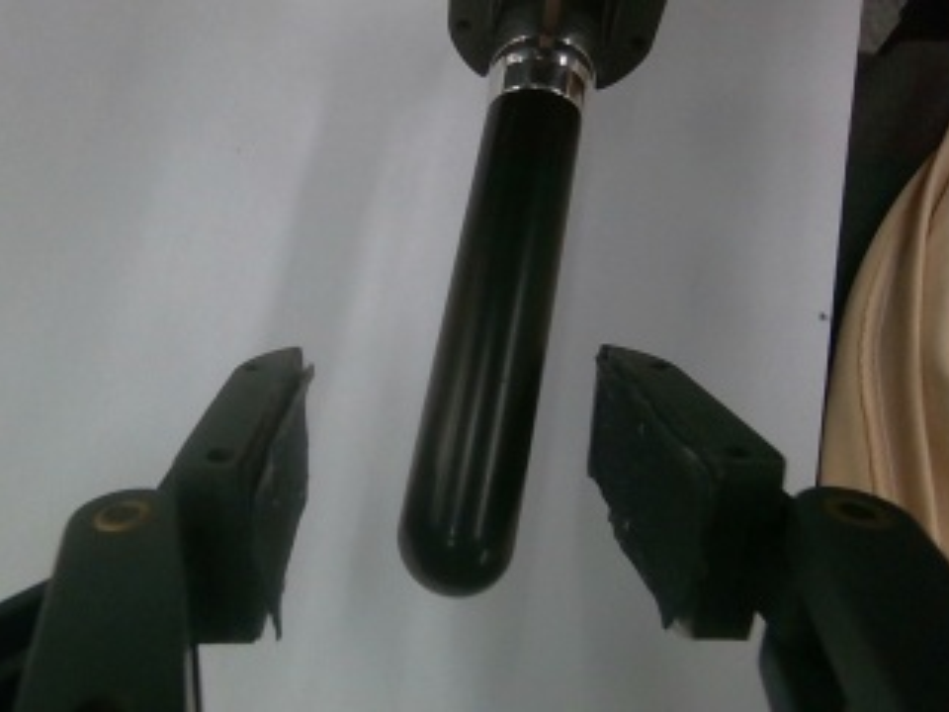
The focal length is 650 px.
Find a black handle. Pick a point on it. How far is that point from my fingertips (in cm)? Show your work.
Where the fingertips would meet: pixel (444, 399), depth ≈ 11.4 cm
Black handle: pixel (461, 514), depth ≈ 8.6 cm
Forward = object depth - fingertip depth = 8.6 - 11.4 = -2.8 cm
Right of the fingertips ≈ 0.0 cm
Down from the fingertips ≈ 1.4 cm
Distance = √(forward² + right² + down²) = √((-2.8)² + 0.0² + 1.4²) = 3.1 cm
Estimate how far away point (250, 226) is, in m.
0.176
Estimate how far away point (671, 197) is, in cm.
18.1
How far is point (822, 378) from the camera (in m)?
0.171
